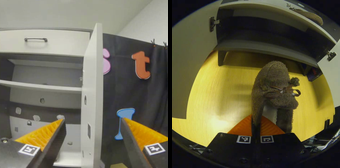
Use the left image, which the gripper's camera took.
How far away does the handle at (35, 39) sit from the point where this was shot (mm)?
It's about 443 millimetres away.
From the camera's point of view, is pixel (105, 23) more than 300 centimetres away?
No.
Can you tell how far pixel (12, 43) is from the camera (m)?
Its depth is about 0.425 metres.
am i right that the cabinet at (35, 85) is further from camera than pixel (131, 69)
No.
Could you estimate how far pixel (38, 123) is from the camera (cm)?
Roughly 65.7 centimetres.
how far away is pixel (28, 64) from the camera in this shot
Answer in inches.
I'd say 24.9 inches.
